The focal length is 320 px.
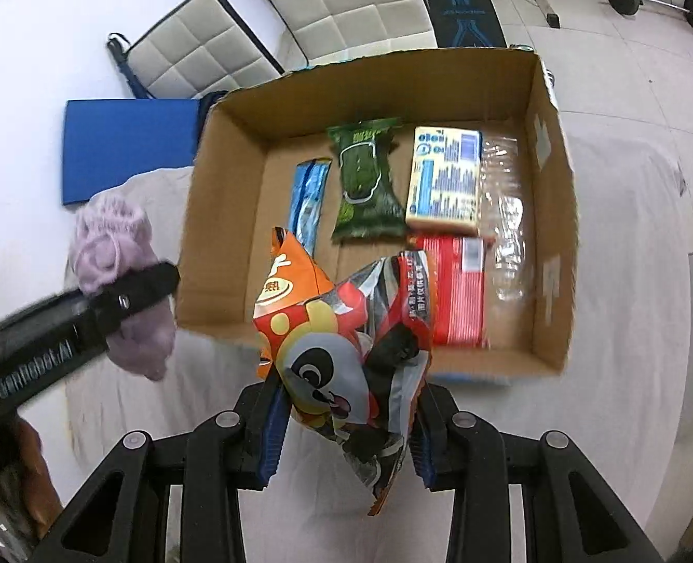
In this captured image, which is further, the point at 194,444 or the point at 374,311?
the point at 374,311

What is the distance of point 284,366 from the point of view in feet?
0.290

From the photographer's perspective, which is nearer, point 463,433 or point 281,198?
point 463,433

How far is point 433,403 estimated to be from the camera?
0.085m

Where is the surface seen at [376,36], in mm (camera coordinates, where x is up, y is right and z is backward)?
(670, 84, -682)

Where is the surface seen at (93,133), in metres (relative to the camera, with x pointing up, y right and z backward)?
(0.375, -0.651, -0.555)

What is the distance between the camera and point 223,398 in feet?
1.109

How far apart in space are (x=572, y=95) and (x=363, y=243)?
1.205m

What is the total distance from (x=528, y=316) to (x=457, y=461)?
263 millimetres

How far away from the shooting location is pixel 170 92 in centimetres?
73.3

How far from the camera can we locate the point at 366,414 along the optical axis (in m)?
0.088

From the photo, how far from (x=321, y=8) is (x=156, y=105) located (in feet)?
1.716

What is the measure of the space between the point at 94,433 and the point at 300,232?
574 mm

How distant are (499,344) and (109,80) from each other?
1131 mm

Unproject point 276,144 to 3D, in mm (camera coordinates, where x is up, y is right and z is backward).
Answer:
(182, -93, -390)

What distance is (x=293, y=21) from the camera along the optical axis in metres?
0.637

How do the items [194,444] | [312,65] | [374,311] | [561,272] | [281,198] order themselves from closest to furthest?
[194,444]
[374,311]
[561,272]
[281,198]
[312,65]

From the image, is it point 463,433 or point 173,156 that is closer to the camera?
point 463,433

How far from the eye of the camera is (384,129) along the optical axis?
31.9cm

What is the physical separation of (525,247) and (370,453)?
10.77 inches

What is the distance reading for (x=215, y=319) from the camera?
30.9 centimetres

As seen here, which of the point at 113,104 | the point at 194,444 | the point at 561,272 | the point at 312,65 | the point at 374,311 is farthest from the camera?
the point at 312,65

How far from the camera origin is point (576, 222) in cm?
17.6
